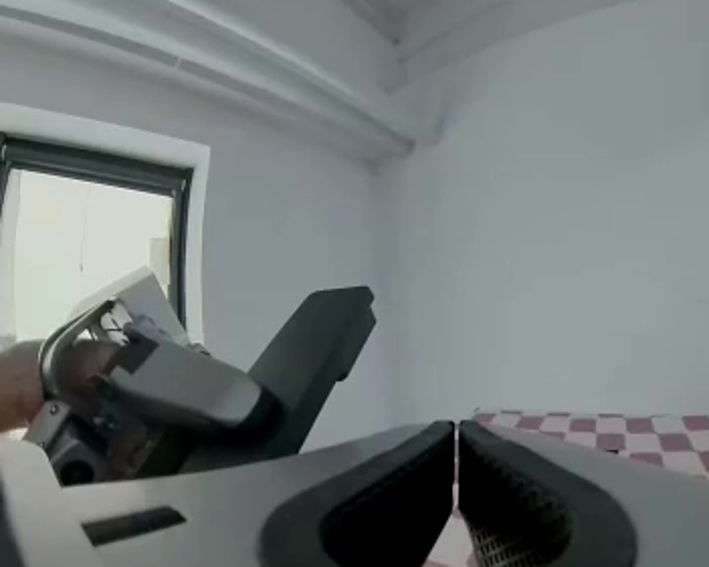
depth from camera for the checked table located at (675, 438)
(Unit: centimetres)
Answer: around 36 cm
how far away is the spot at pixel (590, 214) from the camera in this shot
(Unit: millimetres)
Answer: around 1015 mm
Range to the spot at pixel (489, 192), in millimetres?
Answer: around 1387 mm
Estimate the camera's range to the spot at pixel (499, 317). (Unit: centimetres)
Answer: around 136 cm
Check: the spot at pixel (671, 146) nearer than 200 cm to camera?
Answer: yep
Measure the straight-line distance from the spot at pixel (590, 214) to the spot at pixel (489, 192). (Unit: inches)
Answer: around 21 in
